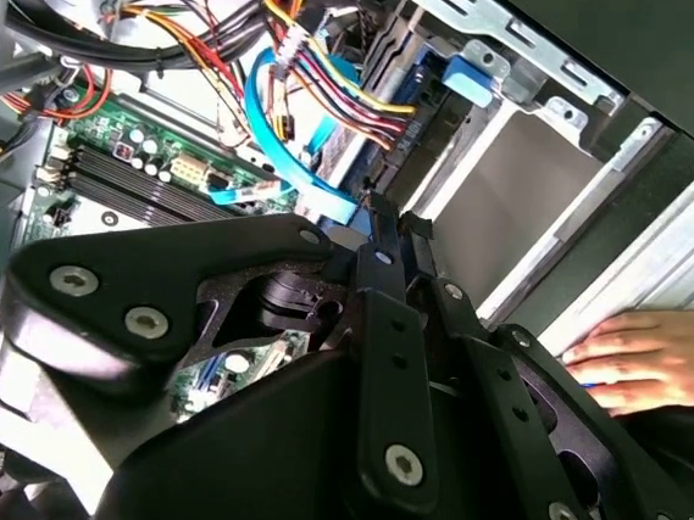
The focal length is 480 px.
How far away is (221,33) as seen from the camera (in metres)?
0.246

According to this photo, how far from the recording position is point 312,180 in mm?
151

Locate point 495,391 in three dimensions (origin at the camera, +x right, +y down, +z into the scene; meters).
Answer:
(0.027, 0.024, 0.086)

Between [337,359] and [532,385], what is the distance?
52mm

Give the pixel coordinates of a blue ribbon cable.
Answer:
(259, 121)

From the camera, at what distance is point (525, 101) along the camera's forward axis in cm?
16.8

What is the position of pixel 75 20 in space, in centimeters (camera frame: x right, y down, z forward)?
(-13.4, -11.8, 23.9)

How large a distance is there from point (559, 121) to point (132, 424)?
0.537ft

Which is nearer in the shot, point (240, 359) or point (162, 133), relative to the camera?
point (162, 133)

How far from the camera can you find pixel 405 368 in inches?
3.21

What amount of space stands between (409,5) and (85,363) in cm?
21.3

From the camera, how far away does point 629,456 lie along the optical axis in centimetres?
9.0

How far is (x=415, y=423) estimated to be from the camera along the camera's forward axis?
7.1 centimetres

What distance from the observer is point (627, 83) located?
5.79 inches

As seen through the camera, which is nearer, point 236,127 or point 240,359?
point 236,127

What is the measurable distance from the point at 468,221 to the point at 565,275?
0.117 m

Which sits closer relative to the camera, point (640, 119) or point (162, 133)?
point (640, 119)

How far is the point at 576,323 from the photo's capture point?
424 mm
